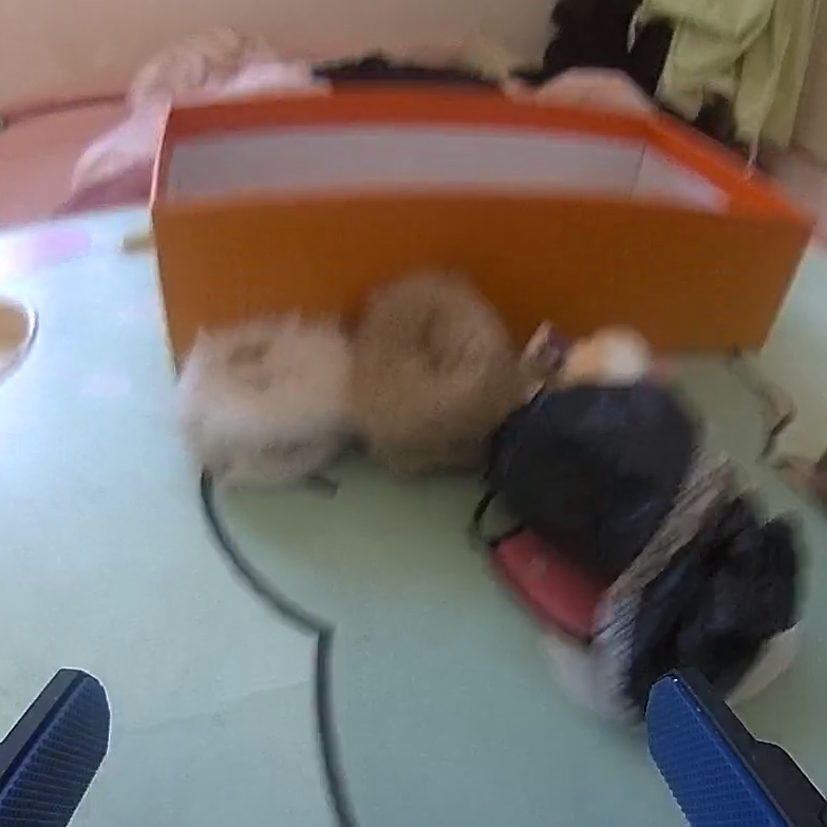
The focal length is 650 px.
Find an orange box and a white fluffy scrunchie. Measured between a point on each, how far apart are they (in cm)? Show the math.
Orange box: pixel (585, 220), depth ≈ 17.5 cm
White fluffy scrunchie: pixel (262, 392), depth ≈ 16.2 cm
Offset across the image ≈ 10.7 cm
Depth offset = 17.5 - 16.2 = 1.3 cm
Distance = √(offset across the image² + depth offset²) = √(10.7² + 1.3²) = 10.8 cm
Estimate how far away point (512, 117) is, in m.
0.26
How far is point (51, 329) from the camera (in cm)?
22.6
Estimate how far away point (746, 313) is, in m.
0.22
